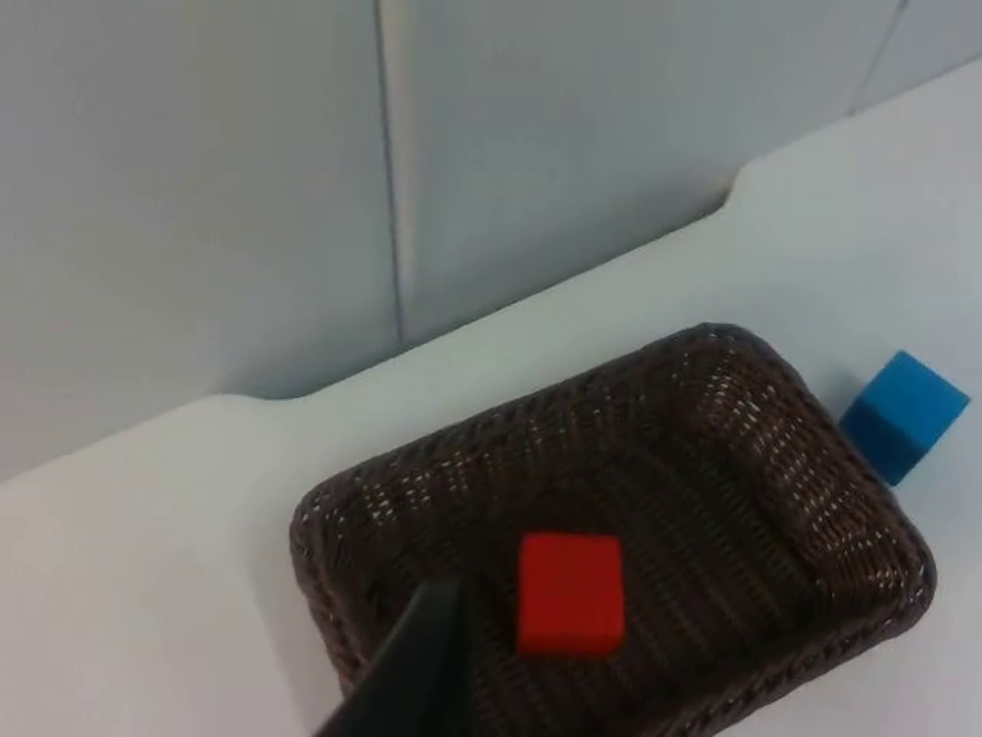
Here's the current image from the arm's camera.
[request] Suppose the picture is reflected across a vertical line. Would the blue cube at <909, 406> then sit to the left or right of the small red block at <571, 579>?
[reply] left
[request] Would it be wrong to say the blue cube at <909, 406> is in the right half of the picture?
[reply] no
